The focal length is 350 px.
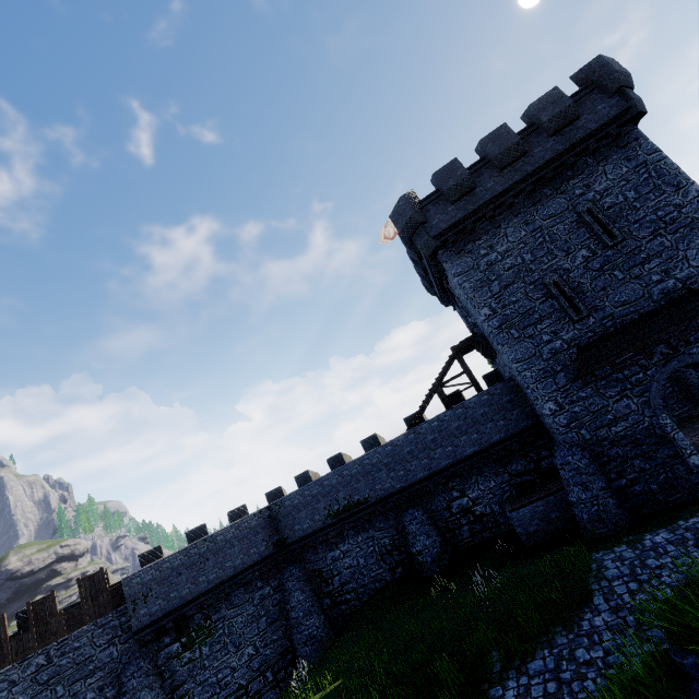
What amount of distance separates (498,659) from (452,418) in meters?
11.1

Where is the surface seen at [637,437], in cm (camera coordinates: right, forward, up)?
(1122, 1362, -343)

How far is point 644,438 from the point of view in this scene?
13.5 metres

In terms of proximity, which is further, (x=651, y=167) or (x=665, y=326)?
(x=651, y=167)

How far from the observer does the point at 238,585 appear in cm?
2017

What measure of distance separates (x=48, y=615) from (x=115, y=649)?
11.9ft

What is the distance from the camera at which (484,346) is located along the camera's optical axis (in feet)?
61.8

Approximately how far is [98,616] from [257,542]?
8.10 meters

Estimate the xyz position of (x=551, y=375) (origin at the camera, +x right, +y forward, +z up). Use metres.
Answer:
(8.67, 15.03, -1.10)

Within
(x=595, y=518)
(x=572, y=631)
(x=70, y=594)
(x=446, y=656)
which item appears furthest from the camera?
(x=70, y=594)

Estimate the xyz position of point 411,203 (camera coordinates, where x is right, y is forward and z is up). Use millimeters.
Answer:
(3126, 17703, 7386)

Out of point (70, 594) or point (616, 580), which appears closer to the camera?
point (616, 580)

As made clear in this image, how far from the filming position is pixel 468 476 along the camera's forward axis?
18.8 metres

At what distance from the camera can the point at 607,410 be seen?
14133 mm

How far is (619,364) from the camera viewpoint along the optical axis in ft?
46.7

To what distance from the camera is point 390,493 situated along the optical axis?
64.3 feet

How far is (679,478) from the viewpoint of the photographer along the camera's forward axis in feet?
42.0

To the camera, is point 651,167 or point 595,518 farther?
point 651,167

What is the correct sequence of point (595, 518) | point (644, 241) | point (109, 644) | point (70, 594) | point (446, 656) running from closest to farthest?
point (446, 656), point (595, 518), point (644, 241), point (109, 644), point (70, 594)

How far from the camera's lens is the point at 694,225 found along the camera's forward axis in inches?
554

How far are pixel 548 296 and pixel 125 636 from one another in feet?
86.7

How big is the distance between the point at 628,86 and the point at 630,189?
467 centimetres

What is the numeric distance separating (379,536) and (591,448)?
12.0 metres
